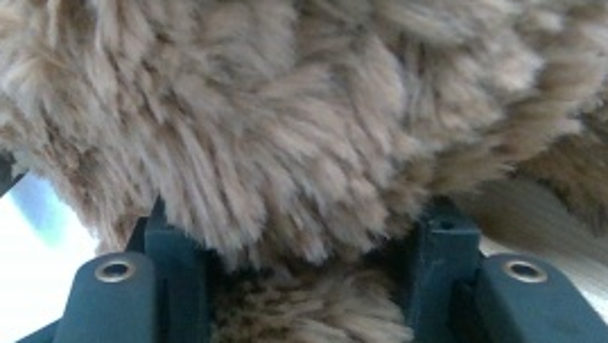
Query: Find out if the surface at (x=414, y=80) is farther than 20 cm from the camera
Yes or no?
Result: no
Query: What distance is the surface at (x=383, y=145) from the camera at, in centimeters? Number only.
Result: 8
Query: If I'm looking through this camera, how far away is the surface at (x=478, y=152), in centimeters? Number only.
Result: 9
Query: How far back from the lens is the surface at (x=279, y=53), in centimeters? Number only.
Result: 8
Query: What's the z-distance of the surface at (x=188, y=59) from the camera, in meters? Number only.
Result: 0.07
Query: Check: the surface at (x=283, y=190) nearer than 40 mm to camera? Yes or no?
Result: no
